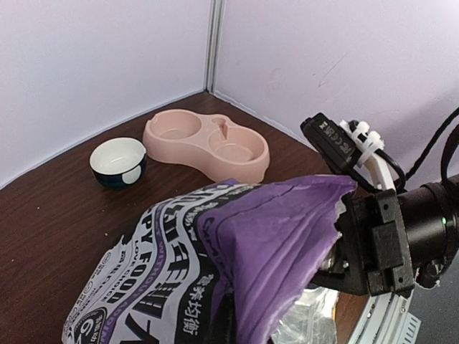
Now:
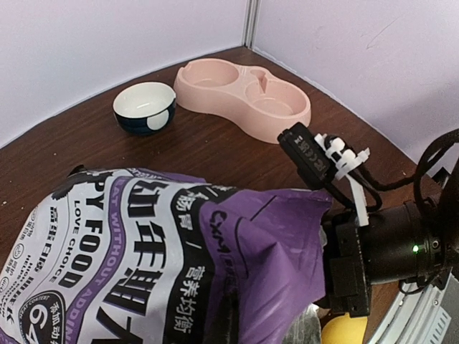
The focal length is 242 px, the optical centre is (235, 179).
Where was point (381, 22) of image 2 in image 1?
[330, 60]
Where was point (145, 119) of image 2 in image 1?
[120, 175]
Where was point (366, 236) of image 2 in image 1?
moved
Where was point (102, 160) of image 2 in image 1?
[83, 214]
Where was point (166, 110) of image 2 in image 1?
[139, 165]
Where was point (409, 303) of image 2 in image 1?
[377, 314]
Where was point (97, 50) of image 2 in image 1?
[70, 105]
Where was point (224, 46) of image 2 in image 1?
[187, 93]
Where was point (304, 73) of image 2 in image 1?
[263, 113]
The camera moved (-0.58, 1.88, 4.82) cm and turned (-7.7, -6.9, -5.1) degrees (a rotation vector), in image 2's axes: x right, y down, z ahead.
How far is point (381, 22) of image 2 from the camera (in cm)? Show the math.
In image 1: (330, 60)
Lens distortion: too large to triangulate
Depth by eye ≈ 40.6 cm
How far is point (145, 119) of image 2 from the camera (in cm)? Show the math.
In image 1: (120, 175)
Lens distortion: too large to triangulate
Depth by eye ≈ 35.8 cm
